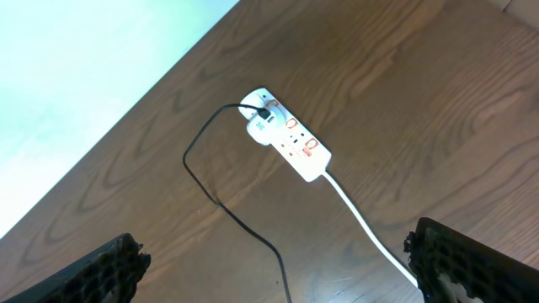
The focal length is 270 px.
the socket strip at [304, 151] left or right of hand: Right.
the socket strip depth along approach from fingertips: 14.5 inches.
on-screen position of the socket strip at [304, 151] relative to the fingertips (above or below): Above.
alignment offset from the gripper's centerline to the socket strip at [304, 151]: Right by 2.5 inches and down by 5.2 inches.
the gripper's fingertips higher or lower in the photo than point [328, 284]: Higher.
